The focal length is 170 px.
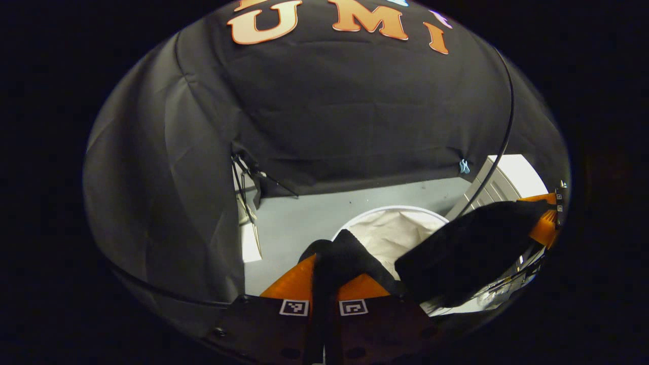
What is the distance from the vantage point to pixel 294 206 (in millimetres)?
1003

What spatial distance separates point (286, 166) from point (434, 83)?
38.87 inches

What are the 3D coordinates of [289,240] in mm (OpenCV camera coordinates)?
(-193, 351, 835)

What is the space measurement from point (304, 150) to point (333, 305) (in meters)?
0.865

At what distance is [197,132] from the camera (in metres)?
0.533

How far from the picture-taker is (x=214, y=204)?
0.660m

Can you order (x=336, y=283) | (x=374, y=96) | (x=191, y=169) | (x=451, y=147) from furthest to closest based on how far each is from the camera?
(x=451, y=147) > (x=374, y=96) > (x=191, y=169) > (x=336, y=283)

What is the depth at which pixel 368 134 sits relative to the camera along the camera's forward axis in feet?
2.648

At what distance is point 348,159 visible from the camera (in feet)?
3.063

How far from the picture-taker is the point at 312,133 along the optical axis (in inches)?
31.27

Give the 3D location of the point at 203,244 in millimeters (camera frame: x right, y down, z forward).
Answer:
(-555, 310, 545)

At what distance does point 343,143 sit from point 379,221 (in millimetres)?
539

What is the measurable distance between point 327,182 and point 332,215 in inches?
10.13

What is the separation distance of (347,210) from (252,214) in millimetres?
590

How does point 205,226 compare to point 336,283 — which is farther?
point 205,226

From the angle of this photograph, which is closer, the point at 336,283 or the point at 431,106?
the point at 336,283

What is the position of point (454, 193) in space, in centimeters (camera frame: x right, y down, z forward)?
(97.5, 7.3, 92.3)

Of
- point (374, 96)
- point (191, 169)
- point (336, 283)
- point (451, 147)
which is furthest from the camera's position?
point (451, 147)

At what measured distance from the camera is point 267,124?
0.736 meters

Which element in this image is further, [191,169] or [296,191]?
[296,191]

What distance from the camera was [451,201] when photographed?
2.911 ft

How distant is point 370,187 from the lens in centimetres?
104.3
